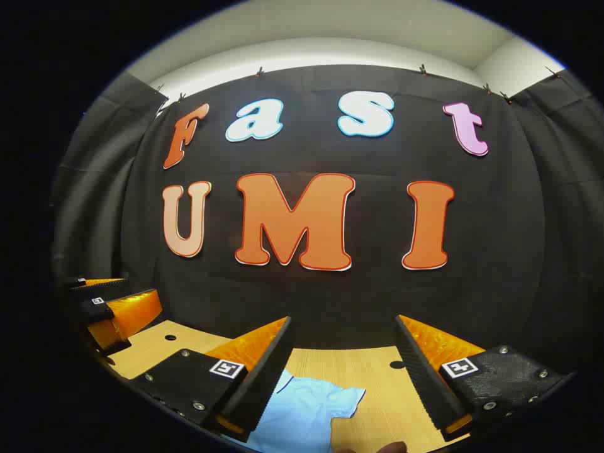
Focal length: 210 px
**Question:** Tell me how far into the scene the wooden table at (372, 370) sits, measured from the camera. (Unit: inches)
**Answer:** Roughly 16.5 in

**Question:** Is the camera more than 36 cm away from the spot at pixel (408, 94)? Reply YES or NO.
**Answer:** YES

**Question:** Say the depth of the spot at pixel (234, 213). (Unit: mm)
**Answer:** Roughly 610 mm

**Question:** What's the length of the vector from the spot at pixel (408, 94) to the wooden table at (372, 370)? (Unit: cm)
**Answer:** Roughly 107.7 cm

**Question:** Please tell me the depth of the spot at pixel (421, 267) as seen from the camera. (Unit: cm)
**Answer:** Roughly 51.3 cm

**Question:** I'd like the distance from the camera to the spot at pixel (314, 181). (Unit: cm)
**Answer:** Roughly 56.5 cm

